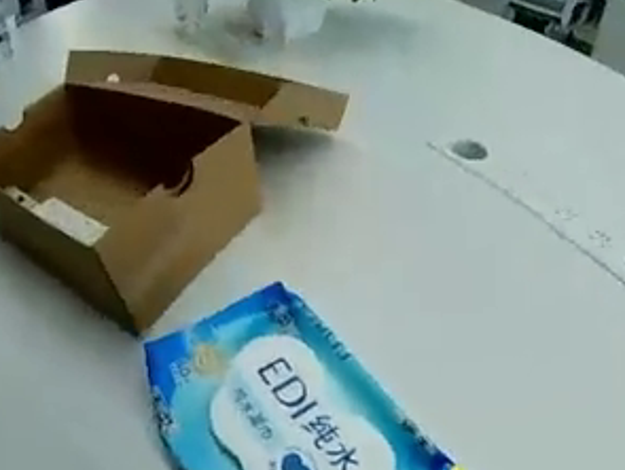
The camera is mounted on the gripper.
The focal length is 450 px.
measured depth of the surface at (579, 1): 2460 mm
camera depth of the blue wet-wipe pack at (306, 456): 204 mm
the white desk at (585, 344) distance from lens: 283 mm
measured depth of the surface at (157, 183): 432 mm
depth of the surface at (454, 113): 536 mm
